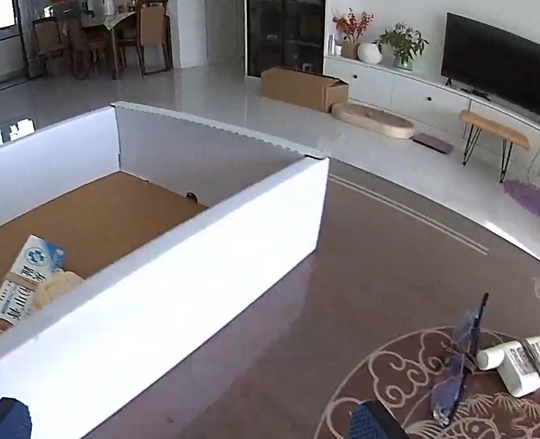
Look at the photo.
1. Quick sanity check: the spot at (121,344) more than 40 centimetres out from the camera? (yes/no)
No.
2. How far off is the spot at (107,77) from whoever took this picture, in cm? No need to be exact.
Around 395 centimetres.
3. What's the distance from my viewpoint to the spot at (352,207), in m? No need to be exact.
Around 0.48 metres.
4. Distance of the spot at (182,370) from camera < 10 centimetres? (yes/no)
No.
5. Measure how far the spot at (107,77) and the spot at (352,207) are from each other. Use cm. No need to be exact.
Around 428 centimetres.
